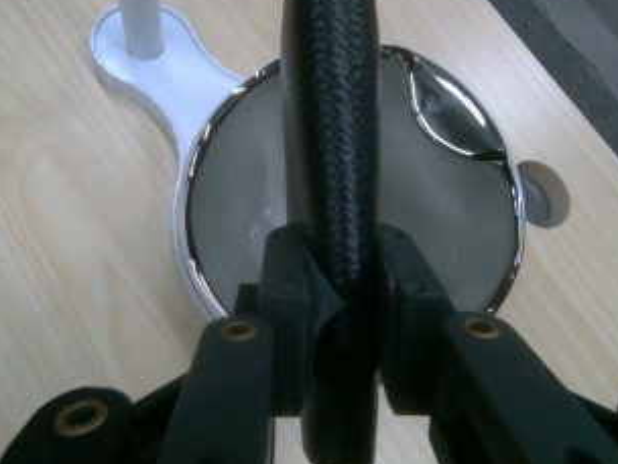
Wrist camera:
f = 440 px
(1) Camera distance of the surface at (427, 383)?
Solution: About 8 cm.
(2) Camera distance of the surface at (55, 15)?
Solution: About 25 cm.
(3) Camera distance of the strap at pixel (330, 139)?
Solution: About 9 cm.
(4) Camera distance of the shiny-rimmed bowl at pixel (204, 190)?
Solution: About 16 cm.
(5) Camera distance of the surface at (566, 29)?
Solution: About 139 cm.
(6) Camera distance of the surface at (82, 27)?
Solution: About 25 cm.
